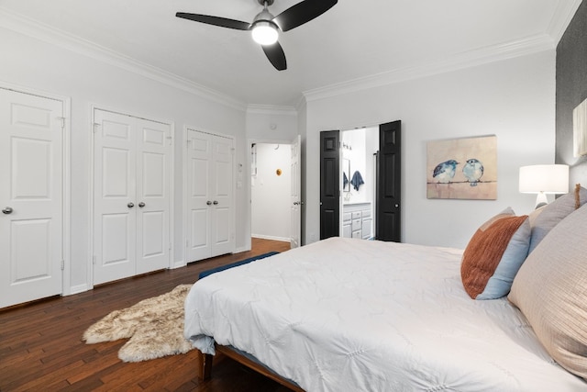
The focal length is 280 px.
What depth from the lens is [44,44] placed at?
2.76 m

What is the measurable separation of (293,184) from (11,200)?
139 inches

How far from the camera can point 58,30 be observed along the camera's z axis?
9.09 feet

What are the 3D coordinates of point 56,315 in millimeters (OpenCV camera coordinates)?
(-2073, 1042, 2434)

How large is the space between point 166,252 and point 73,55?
2494 millimetres

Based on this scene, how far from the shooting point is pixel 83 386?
60.4 inches

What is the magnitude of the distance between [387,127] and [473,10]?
1.50 metres

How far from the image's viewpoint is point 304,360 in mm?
1030

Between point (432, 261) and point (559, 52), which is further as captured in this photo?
point (559, 52)

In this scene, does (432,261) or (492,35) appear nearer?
(432,261)

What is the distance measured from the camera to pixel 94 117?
3.10m

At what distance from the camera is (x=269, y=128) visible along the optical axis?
520 cm

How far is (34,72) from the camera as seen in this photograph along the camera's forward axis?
269cm

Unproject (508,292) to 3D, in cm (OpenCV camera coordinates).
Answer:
(90, 40, 117)

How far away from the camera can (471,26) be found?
2746 mm

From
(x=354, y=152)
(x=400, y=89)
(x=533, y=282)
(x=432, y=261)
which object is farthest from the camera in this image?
(x=354, y=152)

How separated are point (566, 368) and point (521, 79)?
134 inches

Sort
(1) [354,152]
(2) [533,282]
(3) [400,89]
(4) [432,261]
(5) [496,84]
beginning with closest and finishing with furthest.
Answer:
(2) [533,282]
(4) [432,261]
(5) [496,84]
(3) [400,89]
(1) [354,152]

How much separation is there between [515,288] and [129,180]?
3733mm

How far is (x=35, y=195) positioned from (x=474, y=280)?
11.9 ft

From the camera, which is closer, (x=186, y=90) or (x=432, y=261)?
(x=432, y=261)

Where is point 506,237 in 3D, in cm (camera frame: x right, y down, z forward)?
(96, 19, 126)

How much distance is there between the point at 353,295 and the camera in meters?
1.25
